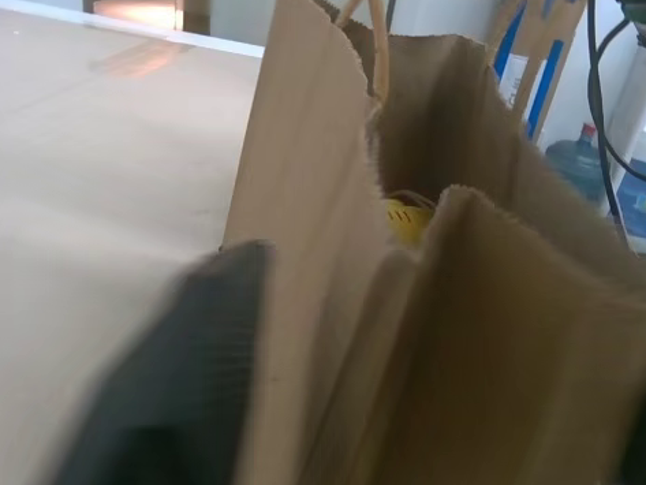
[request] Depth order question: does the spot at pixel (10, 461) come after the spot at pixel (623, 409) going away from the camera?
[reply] yep
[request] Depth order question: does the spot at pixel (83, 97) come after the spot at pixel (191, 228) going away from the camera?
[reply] yep
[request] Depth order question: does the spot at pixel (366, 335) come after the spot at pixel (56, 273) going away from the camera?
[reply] nope
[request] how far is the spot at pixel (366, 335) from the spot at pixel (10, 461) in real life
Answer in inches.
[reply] 6.4 in
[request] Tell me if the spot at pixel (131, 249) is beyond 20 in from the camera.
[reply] nope
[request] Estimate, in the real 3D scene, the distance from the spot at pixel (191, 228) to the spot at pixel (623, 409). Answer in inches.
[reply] 11.1 in
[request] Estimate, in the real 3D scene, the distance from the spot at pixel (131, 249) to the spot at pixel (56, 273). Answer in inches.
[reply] 1.5 in
